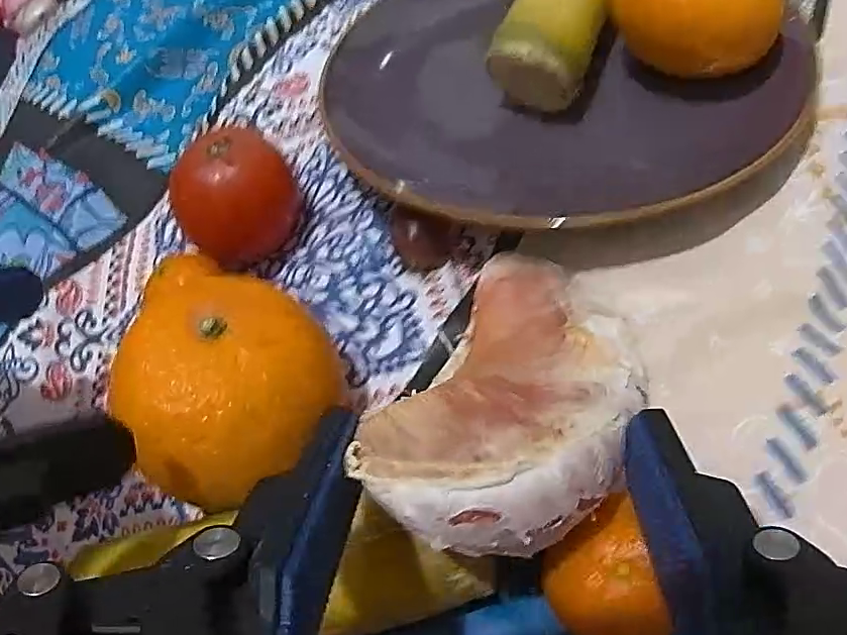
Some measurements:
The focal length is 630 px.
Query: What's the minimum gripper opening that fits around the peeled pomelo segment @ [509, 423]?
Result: In reality, the peeled pomelo segment @ [509, 423] is 4.1 cm wide.
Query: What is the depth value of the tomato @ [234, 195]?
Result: From where the picture was taken, the tomato @ [234, 195] is about 19.4 cm away.
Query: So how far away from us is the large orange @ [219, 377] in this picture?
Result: Along the camera's viewing axis, the large orange @ [219, 377] is 13.6 cm out.
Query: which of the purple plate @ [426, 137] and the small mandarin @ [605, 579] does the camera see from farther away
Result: Between the purple plate @ [426, 137] and the small mandarin @ [605, 579], the object deeper in the scene is the purple plate.
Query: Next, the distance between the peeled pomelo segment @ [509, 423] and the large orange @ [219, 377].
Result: The large orange @ [219, 377] lies at a distance from the peeled pomelo segment @ [509, 423] of about 7.2 cm.
